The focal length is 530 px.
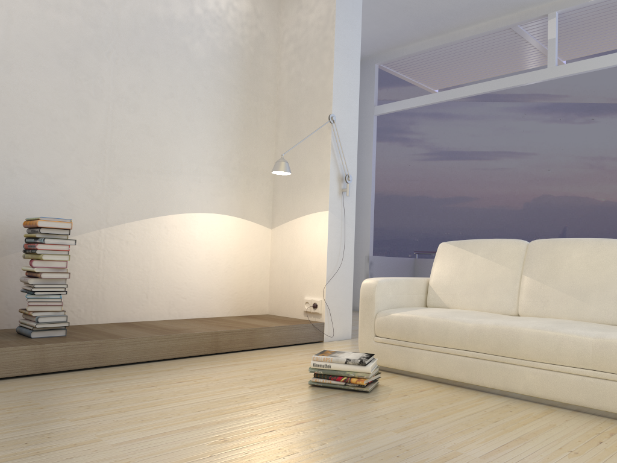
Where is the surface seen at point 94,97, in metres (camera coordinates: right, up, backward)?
(-1.51, 0.94, -3.78)

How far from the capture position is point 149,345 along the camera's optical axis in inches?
129

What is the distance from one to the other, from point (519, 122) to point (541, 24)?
4736mm

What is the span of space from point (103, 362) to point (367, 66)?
5.86 metres

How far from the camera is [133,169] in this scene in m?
3.98

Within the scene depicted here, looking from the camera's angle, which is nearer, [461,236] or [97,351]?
[97,351]

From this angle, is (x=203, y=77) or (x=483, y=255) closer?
(x=483, y=255)

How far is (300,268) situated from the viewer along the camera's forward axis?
4.64 m

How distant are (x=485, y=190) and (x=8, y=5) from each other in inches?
357

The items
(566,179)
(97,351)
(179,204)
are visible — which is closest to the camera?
(97,351)

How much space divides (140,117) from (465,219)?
26.1 feet

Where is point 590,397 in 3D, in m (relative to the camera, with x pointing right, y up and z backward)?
(1.29, -0.76, -2.46)

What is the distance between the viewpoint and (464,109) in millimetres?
10760

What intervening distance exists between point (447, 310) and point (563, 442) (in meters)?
1.31

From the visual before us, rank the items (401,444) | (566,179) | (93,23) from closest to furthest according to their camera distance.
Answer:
(401,444), (93,23), (566,179)

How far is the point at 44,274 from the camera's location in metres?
3.08

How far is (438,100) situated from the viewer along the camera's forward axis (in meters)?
6.76

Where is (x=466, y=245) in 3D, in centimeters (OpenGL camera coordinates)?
(108, -9, -368)

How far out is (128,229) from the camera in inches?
155

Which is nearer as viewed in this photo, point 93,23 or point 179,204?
point 93,23

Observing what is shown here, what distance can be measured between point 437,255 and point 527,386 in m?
1.30

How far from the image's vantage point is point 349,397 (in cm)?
262

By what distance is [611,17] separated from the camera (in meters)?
5.95
